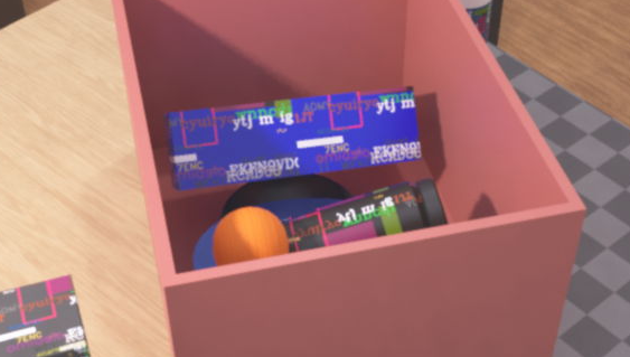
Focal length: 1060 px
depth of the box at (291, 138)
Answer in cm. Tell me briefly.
Roughly 98 cm.
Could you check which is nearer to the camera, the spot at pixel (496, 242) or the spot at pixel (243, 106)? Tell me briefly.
the spot at pixel (496, 242)
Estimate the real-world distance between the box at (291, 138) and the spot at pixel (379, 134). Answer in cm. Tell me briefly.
Roughly 8 cm.
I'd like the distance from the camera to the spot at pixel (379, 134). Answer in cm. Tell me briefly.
The camera is 99 cm from the spot at pixel (379, 134).
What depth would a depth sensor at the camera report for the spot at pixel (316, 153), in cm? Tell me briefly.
About 98 cm.
